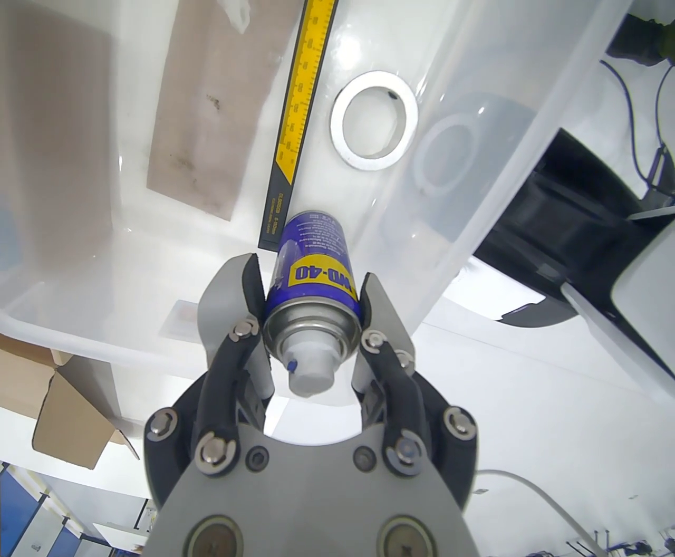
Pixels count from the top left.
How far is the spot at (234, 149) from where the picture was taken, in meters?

0.156 meters.

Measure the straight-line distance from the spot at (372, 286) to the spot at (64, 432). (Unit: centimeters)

28.3 centimeters.

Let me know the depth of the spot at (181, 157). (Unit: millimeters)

158 millimeters.

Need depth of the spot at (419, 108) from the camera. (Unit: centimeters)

14.5 centimeters.

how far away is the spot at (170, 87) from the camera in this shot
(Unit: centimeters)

13.7 centimeters.

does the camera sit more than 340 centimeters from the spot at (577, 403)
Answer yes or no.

No.

